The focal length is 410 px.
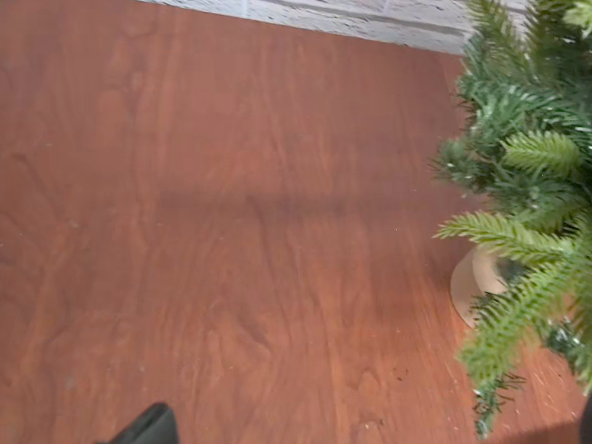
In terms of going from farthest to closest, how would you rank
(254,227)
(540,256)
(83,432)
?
(254,227)
(83,432)
(540,256)

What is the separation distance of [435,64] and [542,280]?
0.419 m

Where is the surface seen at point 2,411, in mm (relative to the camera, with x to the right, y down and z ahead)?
(-179, 109, 319)

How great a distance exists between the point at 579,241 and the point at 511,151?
0.057 metres

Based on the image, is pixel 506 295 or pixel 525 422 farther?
pixel 525 422

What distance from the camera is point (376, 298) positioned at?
36.8cm

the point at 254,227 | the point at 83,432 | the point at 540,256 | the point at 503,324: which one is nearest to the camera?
the point at 503,324

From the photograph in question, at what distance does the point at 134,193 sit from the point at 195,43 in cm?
18.9

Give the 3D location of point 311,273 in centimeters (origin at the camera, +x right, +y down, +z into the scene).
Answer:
(1.7, 4.1, 37.4)

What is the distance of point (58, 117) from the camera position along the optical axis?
42.3cm

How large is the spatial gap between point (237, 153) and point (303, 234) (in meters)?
0.103

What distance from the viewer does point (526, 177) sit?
0.207 m

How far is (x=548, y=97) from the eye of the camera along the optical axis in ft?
0.684

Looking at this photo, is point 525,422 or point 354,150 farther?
point 354,150

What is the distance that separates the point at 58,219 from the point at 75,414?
0.141 metres

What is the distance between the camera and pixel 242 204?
39.8 cm

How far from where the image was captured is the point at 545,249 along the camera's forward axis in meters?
0.187

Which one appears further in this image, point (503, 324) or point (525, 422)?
point (525, 422)

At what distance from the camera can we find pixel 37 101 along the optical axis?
16.89 inches

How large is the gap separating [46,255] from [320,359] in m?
0.222

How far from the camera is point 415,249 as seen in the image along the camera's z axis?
0.392 metres

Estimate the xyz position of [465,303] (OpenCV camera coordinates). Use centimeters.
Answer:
(15.3, 6.8, 35.6)

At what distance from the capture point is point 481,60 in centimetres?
22.4
